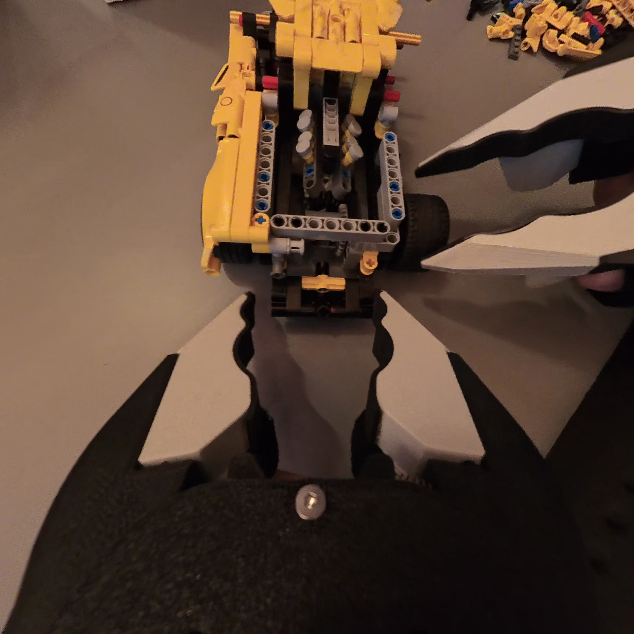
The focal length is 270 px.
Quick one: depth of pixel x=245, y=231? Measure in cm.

11.3 cm

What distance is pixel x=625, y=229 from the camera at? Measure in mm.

96 mm

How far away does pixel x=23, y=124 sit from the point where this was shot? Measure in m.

0.174 m

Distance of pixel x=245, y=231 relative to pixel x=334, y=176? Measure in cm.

6.2 cm

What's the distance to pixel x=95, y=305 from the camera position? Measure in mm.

151 mm

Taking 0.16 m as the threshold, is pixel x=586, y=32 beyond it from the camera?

yes

